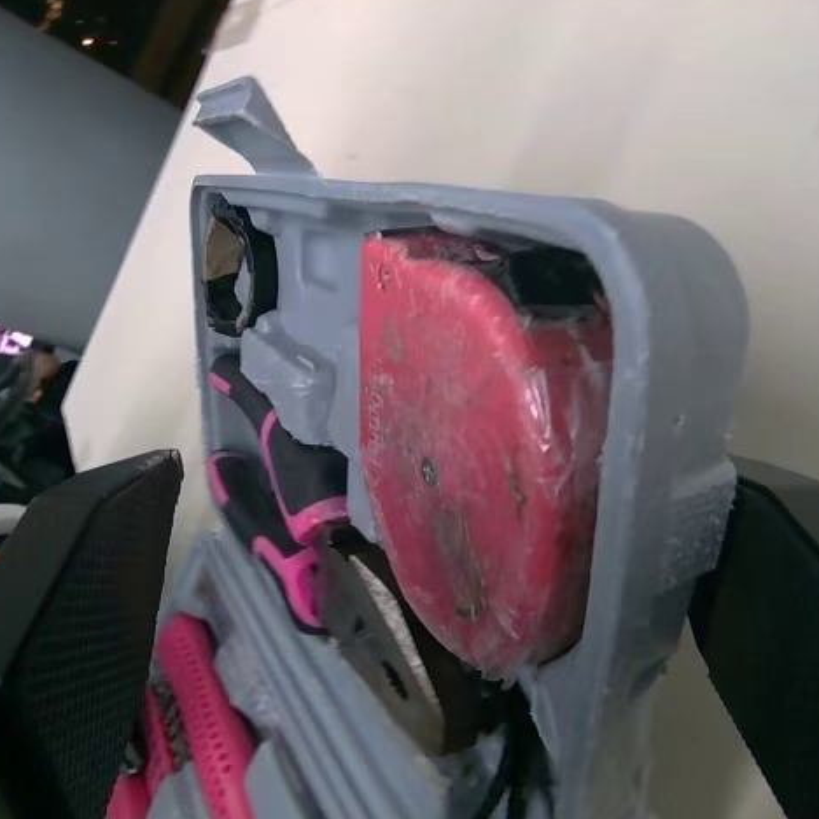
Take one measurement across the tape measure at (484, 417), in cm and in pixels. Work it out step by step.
True size: about 5.3 cm
Opposite edges: (481, 669), (487, 249)
Apparent size = sqrt((487 - 481)^2 + (669 - 249)^2) = 420 px
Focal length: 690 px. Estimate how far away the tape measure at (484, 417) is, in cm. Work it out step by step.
Distance from the camera = focal length * true size / apparent size = 690 * 5.3 / 420 = 8.7 cm
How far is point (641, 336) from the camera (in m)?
0.06
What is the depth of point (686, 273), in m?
0.07
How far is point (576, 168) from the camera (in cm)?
18.8
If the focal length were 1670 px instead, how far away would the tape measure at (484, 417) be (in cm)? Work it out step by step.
Distance from the camera = focal length * true size / apparent size = 1670 * 5.3 / 420 = 21.1 cm
